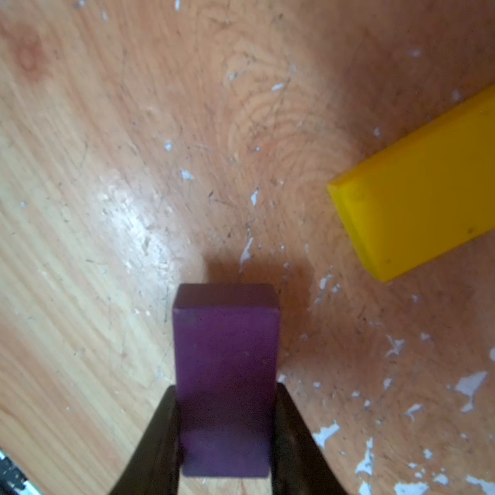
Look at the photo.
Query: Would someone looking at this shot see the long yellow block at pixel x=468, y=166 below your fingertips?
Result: No
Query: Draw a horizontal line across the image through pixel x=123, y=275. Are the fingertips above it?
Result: No
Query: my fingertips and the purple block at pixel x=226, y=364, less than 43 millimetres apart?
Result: Yes
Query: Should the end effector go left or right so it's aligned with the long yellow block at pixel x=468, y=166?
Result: Right
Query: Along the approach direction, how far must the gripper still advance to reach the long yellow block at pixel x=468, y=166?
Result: 1.1 centimetres
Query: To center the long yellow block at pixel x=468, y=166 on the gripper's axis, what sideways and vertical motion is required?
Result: 6.3 centimetres to the right / 7.2 centimetres up
